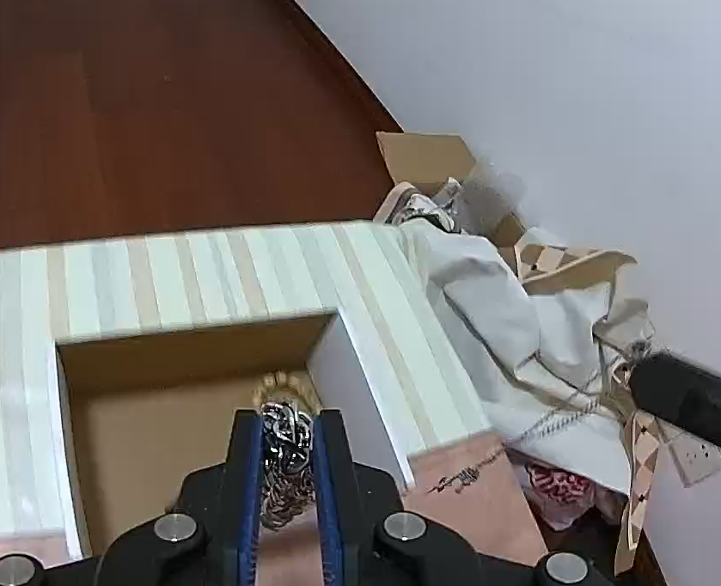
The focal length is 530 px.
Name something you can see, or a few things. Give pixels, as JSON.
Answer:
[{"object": "gold chain", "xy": [281, 388]}, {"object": "silver chain bracelet", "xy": [285, 460]}]

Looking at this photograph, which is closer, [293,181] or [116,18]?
[293,181]

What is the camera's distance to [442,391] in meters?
0.414

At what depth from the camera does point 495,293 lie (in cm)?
80.2

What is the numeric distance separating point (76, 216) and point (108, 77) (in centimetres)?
51.6

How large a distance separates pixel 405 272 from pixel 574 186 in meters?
0.598

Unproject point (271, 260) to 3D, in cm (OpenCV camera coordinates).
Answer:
(-7.3, -2.6, 42.9)

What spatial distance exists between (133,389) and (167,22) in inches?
60.36

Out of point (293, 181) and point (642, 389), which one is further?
point (293, 181)

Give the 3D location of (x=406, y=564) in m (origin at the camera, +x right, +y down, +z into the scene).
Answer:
(0.009, 0.043, 0.076)

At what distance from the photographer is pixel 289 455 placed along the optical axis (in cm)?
14.3

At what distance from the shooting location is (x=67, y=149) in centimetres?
99.2

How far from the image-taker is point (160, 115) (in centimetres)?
115.7

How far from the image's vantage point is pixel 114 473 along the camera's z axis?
0.283m

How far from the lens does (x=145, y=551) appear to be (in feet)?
0.229

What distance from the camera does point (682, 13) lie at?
64.1 centimetres

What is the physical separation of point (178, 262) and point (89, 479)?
0.185 meters

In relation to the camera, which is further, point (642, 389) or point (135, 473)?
point (135, 473)
